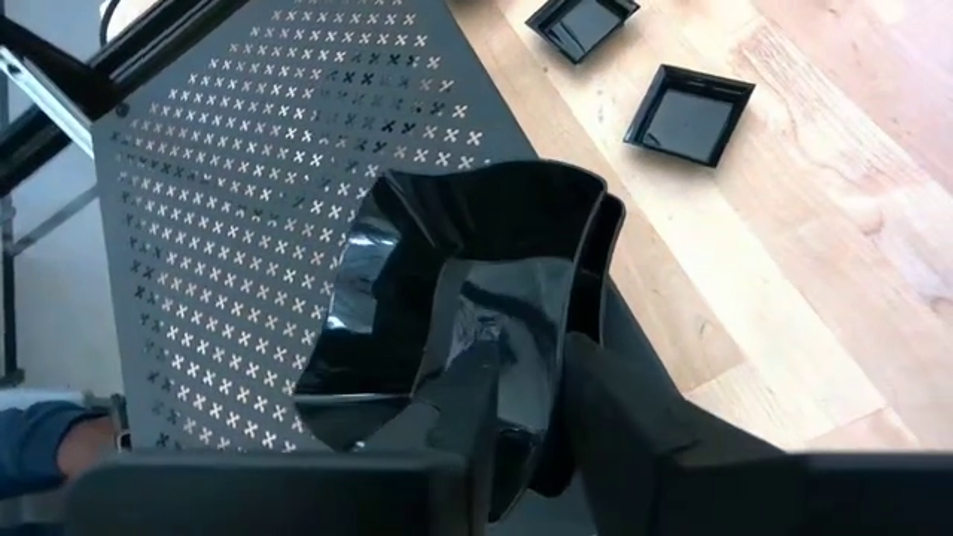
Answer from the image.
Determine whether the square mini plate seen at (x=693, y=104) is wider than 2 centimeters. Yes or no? yes
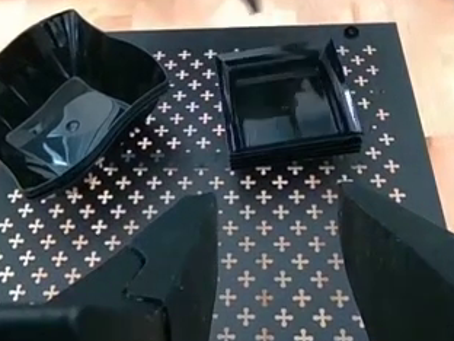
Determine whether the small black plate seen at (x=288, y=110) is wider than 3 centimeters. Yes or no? yes
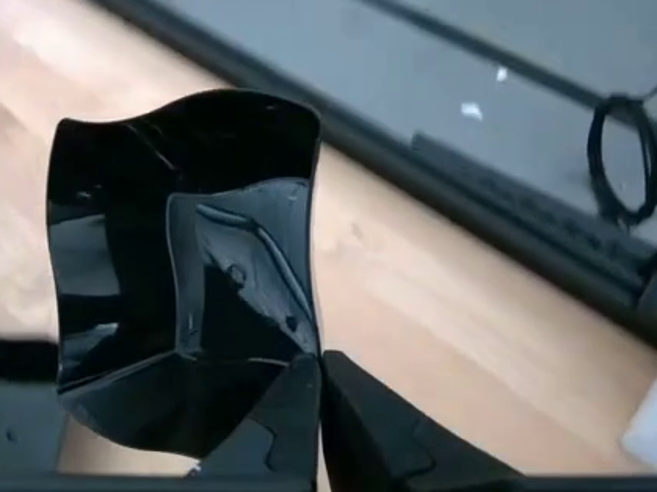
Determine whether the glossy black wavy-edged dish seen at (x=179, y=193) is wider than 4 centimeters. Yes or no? yes
